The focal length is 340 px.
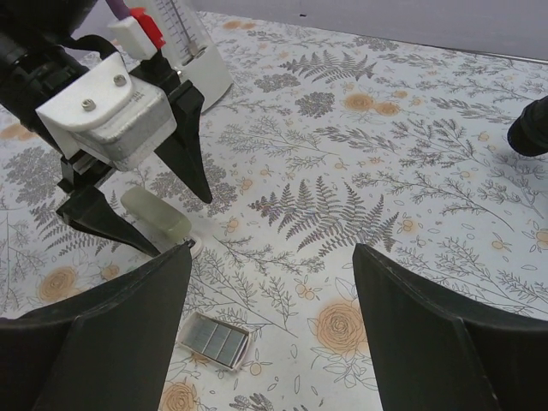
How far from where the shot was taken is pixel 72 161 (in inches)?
8.07

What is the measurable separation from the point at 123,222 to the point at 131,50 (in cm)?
12.7

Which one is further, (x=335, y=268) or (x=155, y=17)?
(x=155, y=17)

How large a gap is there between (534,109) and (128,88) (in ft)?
1.100

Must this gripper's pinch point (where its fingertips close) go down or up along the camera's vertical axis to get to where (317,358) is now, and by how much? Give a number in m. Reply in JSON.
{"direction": "down", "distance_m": 0.098}

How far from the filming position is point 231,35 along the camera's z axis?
26.04 inches

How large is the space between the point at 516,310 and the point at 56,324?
314 millimetres

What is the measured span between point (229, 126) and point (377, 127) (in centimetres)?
20.0

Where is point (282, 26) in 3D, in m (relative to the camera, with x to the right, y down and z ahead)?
(0.017, -0.359, 0.655)

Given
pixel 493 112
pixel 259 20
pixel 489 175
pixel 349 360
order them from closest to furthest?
pixel 349 360
pixel 489 175
pixel 493 112
pixel 259 20

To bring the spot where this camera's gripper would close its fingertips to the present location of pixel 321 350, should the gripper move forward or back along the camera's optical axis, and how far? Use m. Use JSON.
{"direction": "forward", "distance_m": 0.118}

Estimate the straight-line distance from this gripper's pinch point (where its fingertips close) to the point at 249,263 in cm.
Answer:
18.3

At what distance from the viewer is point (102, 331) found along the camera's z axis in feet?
0.243

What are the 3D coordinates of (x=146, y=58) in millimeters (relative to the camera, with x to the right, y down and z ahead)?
(-64, -76, 168)

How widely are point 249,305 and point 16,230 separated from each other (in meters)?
0.315

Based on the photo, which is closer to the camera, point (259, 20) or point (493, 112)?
point (493, 112)

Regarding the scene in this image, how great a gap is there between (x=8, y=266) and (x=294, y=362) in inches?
13.15

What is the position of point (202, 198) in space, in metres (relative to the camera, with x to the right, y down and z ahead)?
(-0.069, -0.011, 0.325)

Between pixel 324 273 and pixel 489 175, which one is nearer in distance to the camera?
pixel 324 273

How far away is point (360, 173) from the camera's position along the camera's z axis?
1.249ft

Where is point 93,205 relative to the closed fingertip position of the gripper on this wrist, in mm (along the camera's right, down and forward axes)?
(-111, -21, 59)

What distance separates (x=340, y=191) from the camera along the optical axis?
1.209 feet

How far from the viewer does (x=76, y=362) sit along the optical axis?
65 mm

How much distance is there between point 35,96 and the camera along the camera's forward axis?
0.210 m

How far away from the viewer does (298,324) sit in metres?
0.283

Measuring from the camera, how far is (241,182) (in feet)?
1.308

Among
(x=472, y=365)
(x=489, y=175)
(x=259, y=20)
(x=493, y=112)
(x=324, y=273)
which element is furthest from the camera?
(x=259, y=20)
